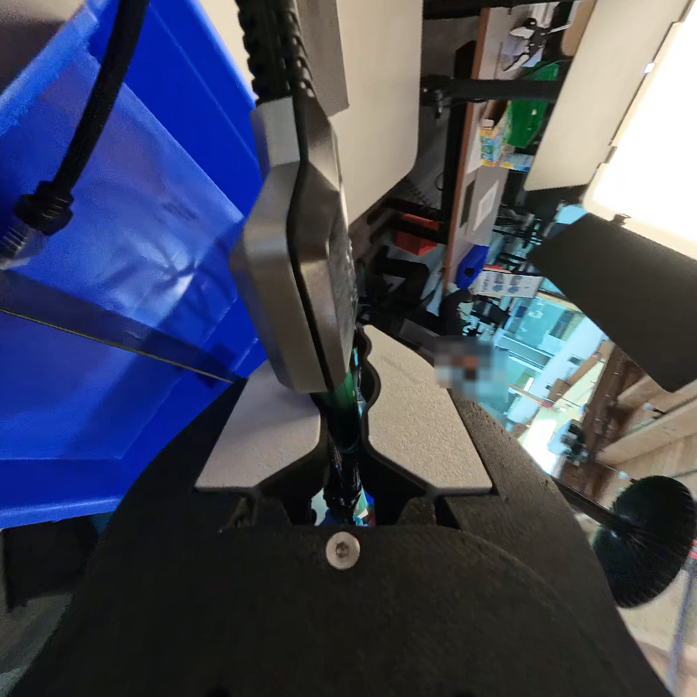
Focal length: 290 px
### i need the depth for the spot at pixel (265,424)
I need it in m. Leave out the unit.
0.079

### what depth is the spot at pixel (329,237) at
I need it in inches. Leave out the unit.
2.2

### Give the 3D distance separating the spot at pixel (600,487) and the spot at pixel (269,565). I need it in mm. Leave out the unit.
6262

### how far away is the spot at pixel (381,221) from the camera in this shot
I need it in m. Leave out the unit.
2.376

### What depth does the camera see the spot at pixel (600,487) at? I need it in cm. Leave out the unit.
448.6

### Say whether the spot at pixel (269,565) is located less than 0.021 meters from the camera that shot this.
no

